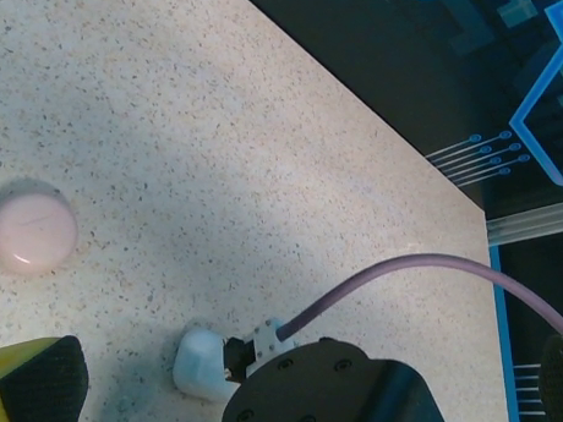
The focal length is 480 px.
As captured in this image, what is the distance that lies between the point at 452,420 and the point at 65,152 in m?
0.552

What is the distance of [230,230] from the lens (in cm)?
41.8

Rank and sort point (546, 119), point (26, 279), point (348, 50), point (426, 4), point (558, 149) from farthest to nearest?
1. point (558, 149)
2. point (546, 119)
3. point (348, 50)
4. point (426, 4)
5. point (26, 279)

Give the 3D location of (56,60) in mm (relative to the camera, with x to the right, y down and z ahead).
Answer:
(-159, -107, 340)

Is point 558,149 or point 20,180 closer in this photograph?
point 20,180

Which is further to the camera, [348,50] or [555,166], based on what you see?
[555,166]

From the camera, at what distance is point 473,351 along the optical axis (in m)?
0.699

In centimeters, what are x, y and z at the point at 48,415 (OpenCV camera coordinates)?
(-4.2, 3.7, 9.0)

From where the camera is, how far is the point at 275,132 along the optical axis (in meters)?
0.497

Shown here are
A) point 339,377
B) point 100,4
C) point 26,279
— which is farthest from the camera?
point 100,4

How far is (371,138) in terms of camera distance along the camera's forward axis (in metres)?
0.644

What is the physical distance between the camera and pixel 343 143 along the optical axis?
588mm

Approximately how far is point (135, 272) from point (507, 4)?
0.467 m

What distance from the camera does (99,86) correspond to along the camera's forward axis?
0.360 m

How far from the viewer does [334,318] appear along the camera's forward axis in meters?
0.489

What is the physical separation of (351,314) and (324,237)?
0.087 m

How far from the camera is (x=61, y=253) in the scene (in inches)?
11.51

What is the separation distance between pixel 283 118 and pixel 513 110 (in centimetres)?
34.8

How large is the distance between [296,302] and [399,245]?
225 millimetres

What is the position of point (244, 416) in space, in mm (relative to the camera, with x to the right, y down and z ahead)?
(-13, 73, 173)

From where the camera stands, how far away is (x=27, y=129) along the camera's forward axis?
1.029 ft

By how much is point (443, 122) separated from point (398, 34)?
0.600 ft

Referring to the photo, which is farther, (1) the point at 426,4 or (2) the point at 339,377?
(1) the point at 426,4
